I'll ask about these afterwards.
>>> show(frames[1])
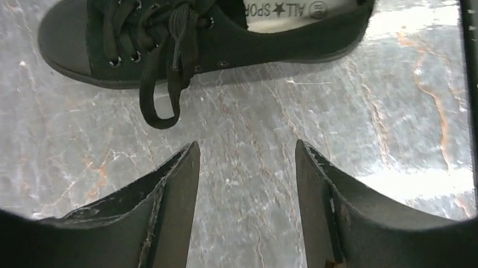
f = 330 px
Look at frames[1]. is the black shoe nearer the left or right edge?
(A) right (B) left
B
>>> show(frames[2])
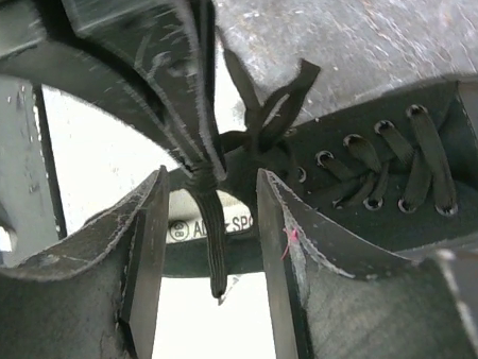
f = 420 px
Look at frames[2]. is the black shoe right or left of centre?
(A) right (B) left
A
